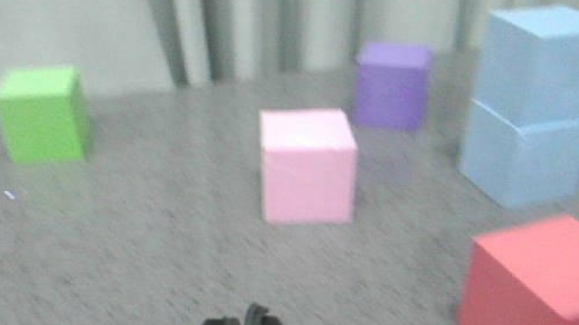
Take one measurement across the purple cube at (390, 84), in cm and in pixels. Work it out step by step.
True size ≈ 6.2 cm
Opposite edges: (355, 83), (427, 87)
Apparent size = √((427 - 355)² + (87 - 83)²) = 72 px
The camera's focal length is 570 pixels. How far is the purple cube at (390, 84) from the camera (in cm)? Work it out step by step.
Distance from the camera = focal length · true size / apparent size = 570 · 6.2 / 72 = 49.1 cm
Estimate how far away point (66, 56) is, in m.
0.602
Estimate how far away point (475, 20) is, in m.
0.712
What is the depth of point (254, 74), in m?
0.674
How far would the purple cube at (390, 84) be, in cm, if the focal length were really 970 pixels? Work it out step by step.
Distance from the camera = focal length · true size / apparent size = 970 · 6.2 / 72 = 83.5 cm
